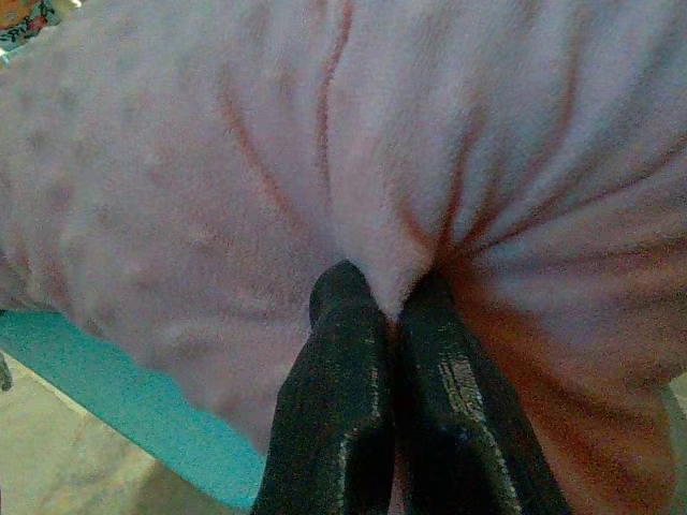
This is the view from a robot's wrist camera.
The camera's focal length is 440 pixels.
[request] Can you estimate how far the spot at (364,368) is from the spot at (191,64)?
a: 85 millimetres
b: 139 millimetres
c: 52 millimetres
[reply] a
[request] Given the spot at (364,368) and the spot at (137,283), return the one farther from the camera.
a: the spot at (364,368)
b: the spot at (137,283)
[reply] b
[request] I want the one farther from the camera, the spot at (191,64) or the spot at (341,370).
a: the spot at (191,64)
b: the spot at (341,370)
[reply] a
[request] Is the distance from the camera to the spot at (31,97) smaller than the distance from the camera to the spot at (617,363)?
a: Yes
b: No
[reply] b
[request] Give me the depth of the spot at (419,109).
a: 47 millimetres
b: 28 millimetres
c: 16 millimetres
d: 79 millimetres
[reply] d
